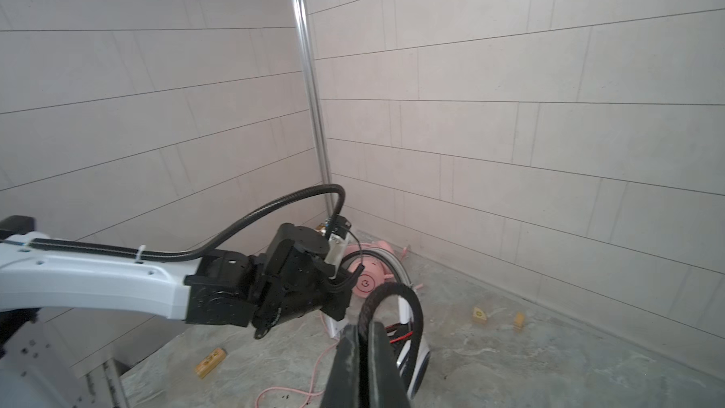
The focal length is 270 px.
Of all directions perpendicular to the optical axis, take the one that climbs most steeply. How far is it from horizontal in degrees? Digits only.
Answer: 61
